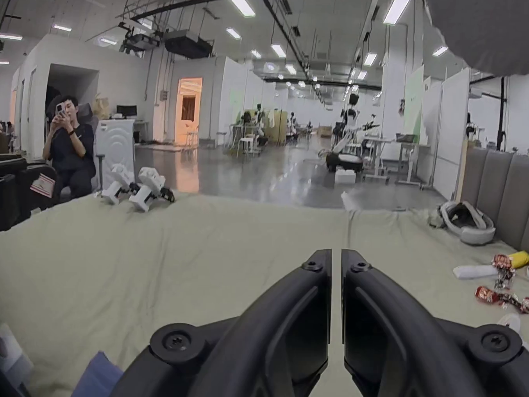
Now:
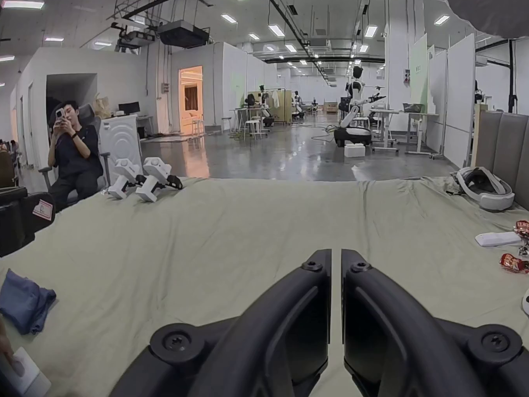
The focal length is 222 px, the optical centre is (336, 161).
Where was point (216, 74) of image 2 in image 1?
[215, 87]
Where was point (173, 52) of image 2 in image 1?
[175, 61]
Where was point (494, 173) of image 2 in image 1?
[477, 208]
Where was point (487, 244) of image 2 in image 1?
[464, 276]
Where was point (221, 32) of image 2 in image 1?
[224, 46]
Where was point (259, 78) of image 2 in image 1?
[257, 96]
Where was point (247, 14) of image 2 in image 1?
[251, 31]
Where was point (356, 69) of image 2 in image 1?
[353, 96]
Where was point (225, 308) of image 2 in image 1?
[212, 320]
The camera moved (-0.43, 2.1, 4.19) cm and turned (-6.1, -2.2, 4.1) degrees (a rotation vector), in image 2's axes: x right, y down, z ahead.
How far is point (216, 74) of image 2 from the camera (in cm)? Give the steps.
Match in image 1: (215, 87)
Lens distortion: too large to triangulate
Estimated depth: about 609.0 cm
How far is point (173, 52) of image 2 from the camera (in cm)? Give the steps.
Match in image 1: (175, 61)
Lens distortion: too large to triangulate
Estimated depth: about 573.6 cm
